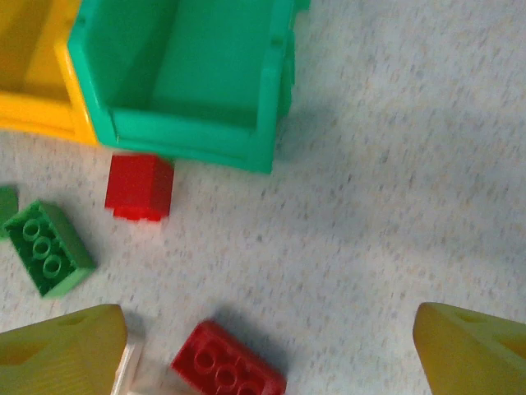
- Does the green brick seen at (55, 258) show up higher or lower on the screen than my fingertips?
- Higher.
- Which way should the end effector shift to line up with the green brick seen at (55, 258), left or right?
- Left.
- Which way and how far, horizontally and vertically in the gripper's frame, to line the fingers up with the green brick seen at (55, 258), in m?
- 0.144m to the left; 0.060m down.
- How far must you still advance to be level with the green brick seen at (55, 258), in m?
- 0.109m.
